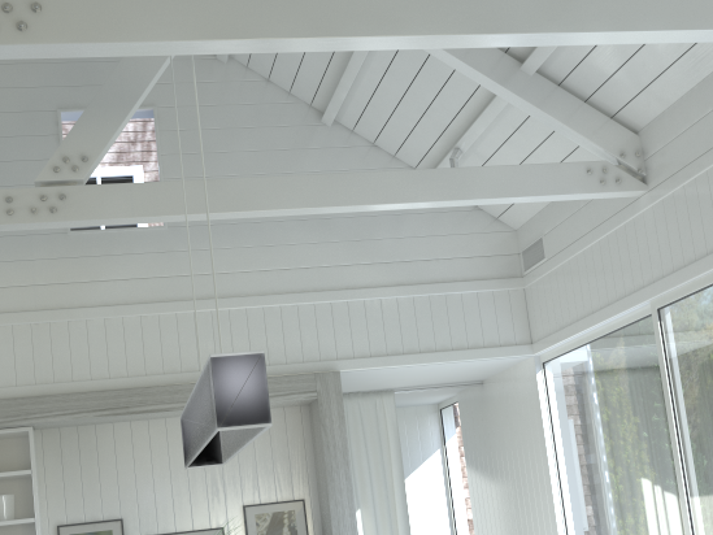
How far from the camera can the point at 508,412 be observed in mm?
10003

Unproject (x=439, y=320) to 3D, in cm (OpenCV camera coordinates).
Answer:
(67, 43, 926)

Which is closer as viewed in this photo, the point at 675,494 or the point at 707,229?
the point at 707,229

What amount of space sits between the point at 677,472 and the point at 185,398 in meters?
3.63

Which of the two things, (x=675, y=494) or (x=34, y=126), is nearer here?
(x=675, y=494)

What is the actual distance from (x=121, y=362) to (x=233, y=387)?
15.4ft

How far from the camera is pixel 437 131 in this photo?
878 cm

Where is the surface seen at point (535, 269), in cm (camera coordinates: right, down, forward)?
(143, 2, 919)

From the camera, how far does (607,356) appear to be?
818 centimetres

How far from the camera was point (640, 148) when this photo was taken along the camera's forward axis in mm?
7383

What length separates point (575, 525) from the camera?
8861 mm

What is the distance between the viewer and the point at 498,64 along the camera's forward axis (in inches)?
288

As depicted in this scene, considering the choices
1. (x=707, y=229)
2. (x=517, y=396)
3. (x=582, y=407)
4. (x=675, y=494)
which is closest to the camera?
(x=707, y=229)

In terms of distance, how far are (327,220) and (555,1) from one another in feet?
15.2

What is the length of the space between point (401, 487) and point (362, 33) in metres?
6.34

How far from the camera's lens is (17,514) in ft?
28.5

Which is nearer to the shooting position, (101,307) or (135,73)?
(135,73)

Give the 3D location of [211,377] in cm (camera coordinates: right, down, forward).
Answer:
(-53, 40, 417)

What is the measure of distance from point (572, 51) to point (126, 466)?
179 inches

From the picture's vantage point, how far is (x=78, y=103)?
9.07m

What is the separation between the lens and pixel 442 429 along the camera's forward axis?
1220cm

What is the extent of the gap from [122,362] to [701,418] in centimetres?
425

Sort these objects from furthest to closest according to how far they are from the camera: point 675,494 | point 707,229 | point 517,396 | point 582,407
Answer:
point 517,396
point 582,407
point 675,494
point 707,229
